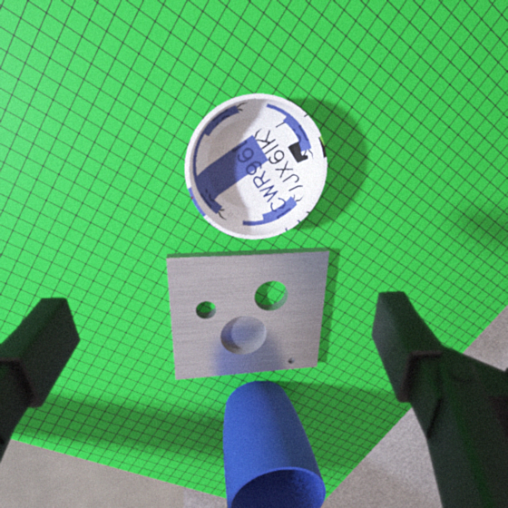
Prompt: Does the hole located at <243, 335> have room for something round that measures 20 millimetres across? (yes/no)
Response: yes

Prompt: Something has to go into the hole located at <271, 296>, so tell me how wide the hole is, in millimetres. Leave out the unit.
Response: 27

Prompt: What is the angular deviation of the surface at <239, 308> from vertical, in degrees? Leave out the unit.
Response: 90

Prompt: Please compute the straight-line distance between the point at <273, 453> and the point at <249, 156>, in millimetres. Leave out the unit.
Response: 205

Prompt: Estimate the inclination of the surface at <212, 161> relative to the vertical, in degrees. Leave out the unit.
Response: 90

